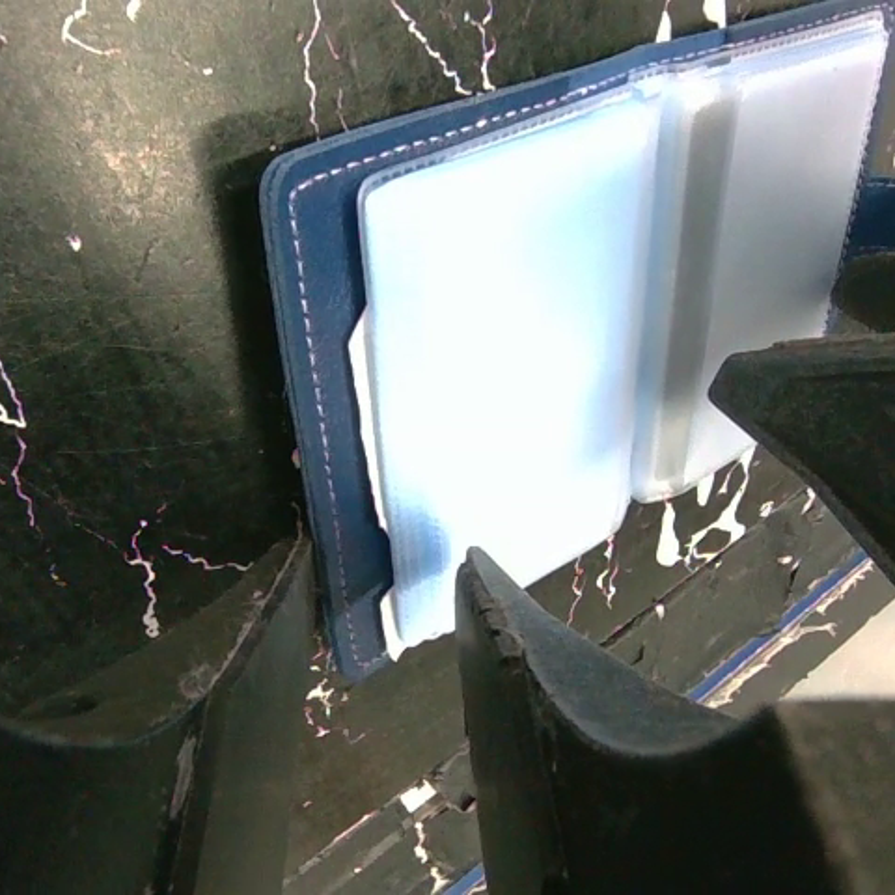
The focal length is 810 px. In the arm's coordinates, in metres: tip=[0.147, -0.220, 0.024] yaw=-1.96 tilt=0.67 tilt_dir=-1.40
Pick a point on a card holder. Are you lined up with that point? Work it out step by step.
Card holder: at (511, 317)
Spot straight below the gripper: (379, 551)
Offset right in the picture ≈ 0.024 m
Offset up in the picture ≈ 0.042 m
Picture right, in the arm's axes = (cos(yaw), sin(yaw)) = (cos(-1.96), sin(-1.96)) = (-0.379, -0.925)
Picture up, in the arm's axes = (-sin(yaw), cos(yaw)) = (0.925, -0.379)
Move = offset right · picture right + offset up · picture up = 0.024 · (-0.379, -0.925) + 0.042 · (0.925, -0.379) = (0.030, -0.038) m
Target = tip + move = (0.147, -0.220) + (0.030, -0.038) = (0.177, -0.258) m
Length of the move = √(0.030² + (-0.038)²) = 0.048 m
Lined up (within 0.02 m)? 0.048 ≥ 0.02, so no
